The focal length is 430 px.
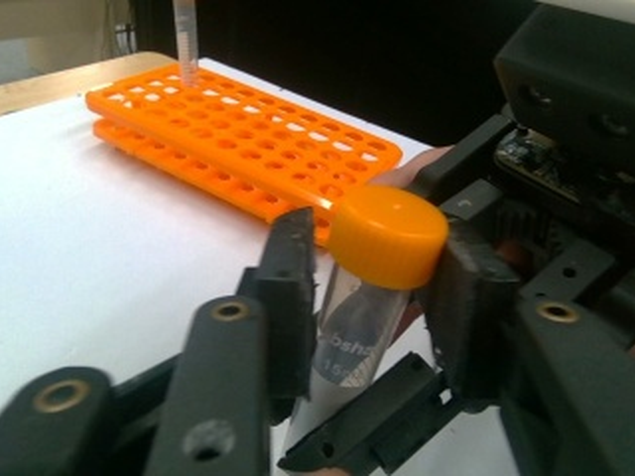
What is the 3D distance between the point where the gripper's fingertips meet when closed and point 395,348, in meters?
0.166

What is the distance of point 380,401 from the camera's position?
0.097m

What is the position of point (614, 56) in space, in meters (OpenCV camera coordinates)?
(0.066, -0.040, 0.094)

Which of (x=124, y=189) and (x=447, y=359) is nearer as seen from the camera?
(x=447, y=359)

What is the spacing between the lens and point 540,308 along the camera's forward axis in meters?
0.072

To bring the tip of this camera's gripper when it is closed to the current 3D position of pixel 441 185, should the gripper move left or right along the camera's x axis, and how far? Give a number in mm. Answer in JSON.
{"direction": "right", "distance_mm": 29}

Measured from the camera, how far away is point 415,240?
8.2 centimetres

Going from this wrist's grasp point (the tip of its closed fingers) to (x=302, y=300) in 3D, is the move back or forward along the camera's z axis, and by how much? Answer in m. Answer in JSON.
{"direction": "back", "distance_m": 0.035}

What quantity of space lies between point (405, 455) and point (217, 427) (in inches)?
2.73

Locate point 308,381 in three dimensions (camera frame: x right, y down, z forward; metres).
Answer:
(-0.002, 0.028, 0.084)

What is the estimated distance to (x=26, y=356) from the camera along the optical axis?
0.720ft

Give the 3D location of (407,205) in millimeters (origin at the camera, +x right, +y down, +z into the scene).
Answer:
(19, -7, 93)

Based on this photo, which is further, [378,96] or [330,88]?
[330,88]

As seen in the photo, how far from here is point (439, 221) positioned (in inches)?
3.52

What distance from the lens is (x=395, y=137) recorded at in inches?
18.02

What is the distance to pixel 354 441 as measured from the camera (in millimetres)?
92

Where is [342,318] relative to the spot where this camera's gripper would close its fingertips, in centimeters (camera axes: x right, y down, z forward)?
(-0.5, 1.2, -0.9)

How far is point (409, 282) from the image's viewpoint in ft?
0.282

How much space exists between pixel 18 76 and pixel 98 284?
6.809 ft

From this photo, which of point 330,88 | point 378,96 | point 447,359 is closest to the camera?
point 447,359

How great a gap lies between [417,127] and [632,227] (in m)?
0.986

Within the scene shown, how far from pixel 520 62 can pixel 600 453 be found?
0.095 metres

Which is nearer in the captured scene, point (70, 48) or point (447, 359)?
point (447, 359)

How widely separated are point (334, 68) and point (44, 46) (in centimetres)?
141.5

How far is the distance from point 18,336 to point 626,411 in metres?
0.264

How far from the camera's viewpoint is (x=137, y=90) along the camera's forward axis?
14.59 inches

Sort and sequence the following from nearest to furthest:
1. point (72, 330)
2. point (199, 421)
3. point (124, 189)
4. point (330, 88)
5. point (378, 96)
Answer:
1. point (199, 421)
2. point (72, 330)
3. point (124, 189)
4. point (378, 96)
5. point (330, 88)
